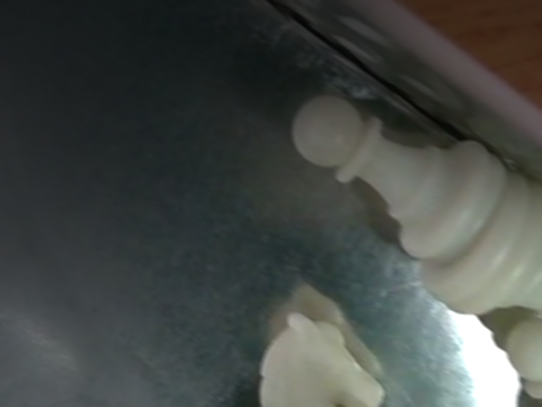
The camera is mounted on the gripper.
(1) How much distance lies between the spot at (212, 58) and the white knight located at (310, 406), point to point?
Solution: about 51 mm
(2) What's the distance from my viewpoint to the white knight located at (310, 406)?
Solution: about 93 mm
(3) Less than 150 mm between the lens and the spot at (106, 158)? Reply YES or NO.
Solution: YES
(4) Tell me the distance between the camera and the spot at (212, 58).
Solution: about 93 mm
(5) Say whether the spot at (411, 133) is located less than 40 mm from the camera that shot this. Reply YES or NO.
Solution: NO
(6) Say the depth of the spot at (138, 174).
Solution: about 96 mm
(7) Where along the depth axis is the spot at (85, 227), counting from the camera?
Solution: about 98 mm
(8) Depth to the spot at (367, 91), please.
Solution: about 92 mm
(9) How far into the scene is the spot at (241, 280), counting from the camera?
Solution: about 98 mm
